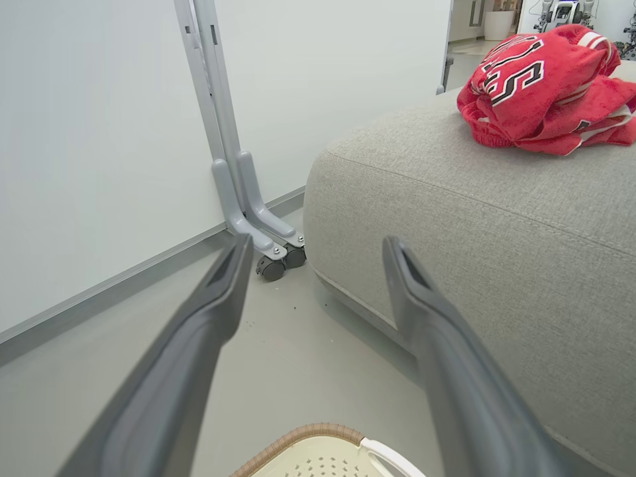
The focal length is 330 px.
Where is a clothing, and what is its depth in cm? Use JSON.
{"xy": [547, 87], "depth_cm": 29.4}
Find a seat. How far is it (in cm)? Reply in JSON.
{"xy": [514, 252], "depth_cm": 30.5}
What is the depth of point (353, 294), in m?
0.515
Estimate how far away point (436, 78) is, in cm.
125.2
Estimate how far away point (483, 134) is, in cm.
37.2
